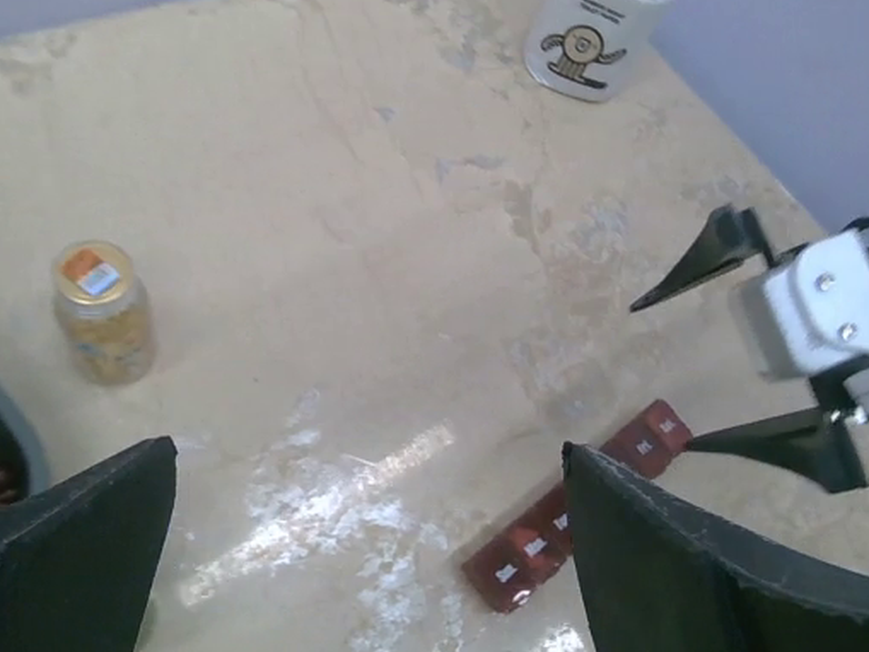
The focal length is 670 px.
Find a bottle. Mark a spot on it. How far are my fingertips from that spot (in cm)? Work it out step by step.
Where the fingertips would meet: at (366, 458), depth ≈ 14.8 cm
Bottle: at (103, 301), depth ≈ 33.9 cm
Forward = object depth − fingertip depth = 33.9 − 14.8 = 19.1 cm
Right of the fingertips ≈ -14.6 cm
Down from the fingertips ≈ -4.9 cm
Straight-line distance = √(forward² + right² + down²) = √(19.1² + (-14.6)² + (-4.9)²) = 24.5 cm
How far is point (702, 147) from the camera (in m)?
0.659
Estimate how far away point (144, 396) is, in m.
0.415
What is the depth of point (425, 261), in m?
0.513
